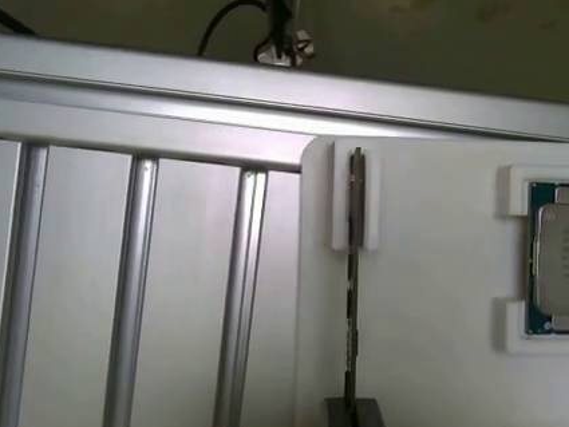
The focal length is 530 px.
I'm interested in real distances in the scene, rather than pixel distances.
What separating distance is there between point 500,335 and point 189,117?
0.447ft

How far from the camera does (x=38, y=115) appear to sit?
0.631ft

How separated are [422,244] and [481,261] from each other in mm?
22

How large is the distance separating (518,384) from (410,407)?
3.9 cm

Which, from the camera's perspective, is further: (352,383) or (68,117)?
(68,117)

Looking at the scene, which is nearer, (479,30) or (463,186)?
(463,186)

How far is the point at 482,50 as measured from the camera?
1061 mm

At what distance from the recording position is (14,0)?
1.06 metres

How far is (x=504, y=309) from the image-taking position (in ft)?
0.58

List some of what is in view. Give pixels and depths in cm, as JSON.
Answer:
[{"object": "ram", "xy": [354, 292], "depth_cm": 17.4}, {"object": "white holder", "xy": [447, 332], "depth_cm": 18.2}]

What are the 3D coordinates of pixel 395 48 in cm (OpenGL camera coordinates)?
(22.6, 33.4, -106.0)

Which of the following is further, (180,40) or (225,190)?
(180,40)

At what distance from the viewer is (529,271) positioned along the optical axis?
0.562 ft

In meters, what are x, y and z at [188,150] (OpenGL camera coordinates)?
(-0.034, 0.023, -0.192)

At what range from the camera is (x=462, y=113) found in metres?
0.19

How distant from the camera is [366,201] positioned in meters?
0.17

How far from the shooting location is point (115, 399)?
0.19 meters

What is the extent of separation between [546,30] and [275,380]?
44.26 inches
